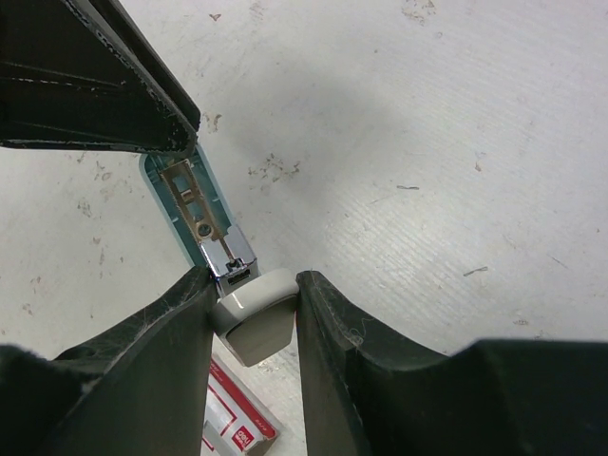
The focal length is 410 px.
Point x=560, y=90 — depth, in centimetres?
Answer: From where the picture was taken, point x=560, y=90 is about 24.1 cm away.
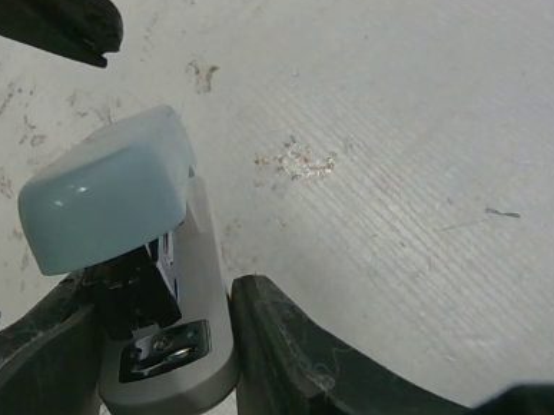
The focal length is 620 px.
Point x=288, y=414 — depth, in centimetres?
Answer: From where the picture was taken, point x=288, y=414 is about 8.1 cm away.
